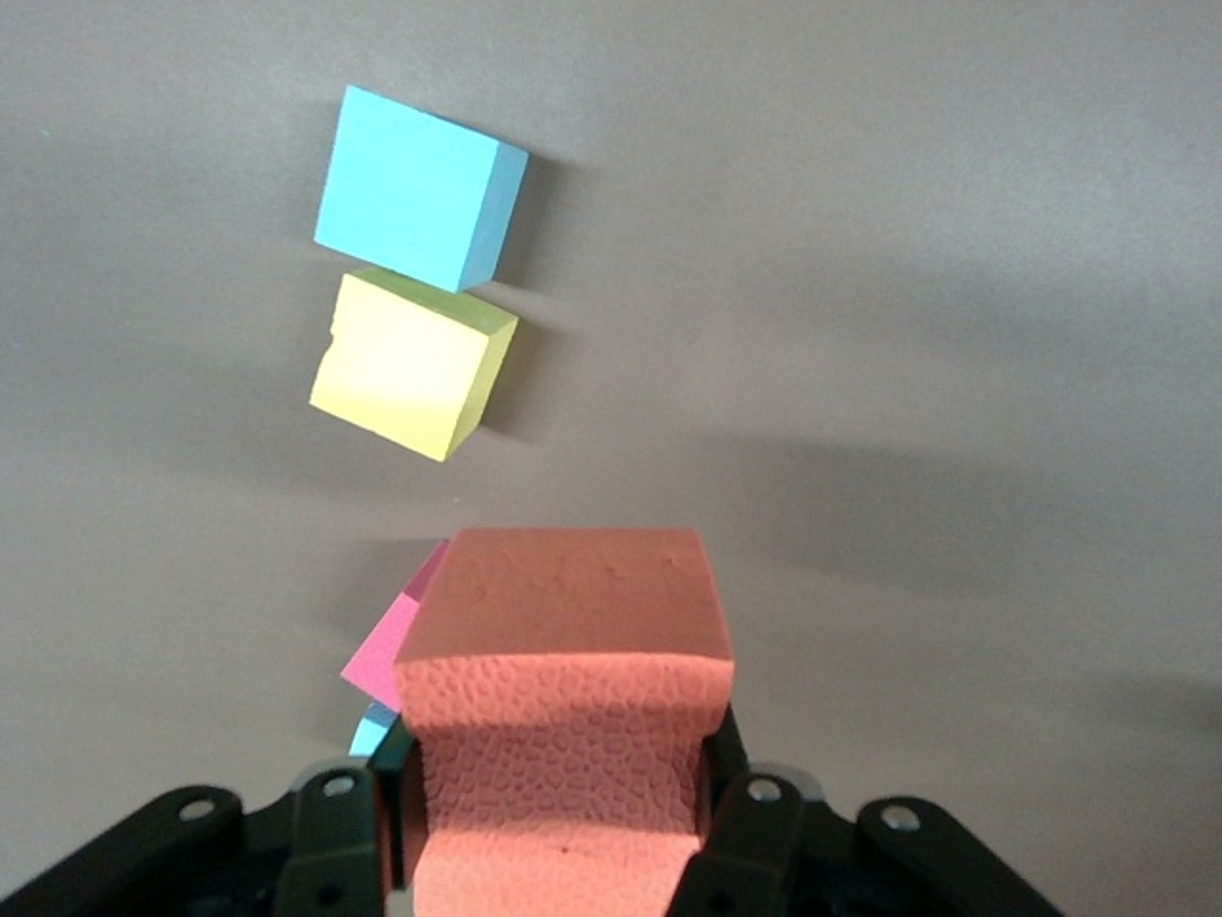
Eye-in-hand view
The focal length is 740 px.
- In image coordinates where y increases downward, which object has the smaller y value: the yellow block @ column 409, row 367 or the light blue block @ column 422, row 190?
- The light blue block.
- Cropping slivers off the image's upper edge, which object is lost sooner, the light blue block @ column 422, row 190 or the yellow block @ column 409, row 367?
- The light blue block.
